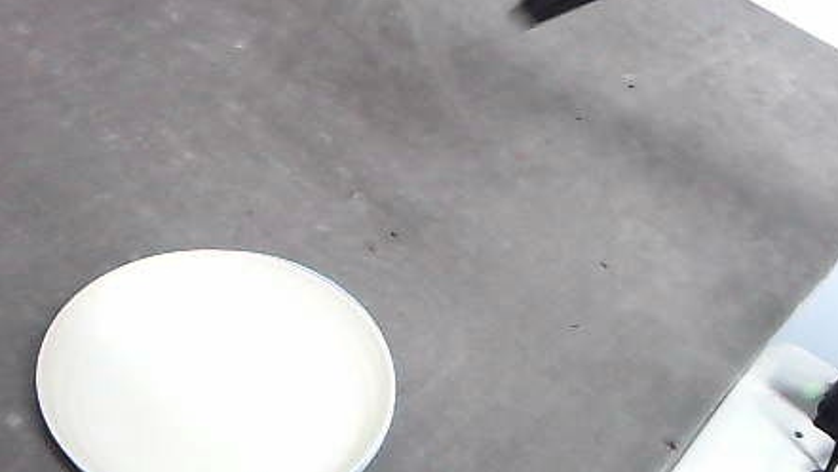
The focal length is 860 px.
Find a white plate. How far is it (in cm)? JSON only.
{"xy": [217, 383], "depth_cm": 53.4}
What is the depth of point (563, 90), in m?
0.82
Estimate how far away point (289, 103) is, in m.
0.73
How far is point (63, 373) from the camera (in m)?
0.51
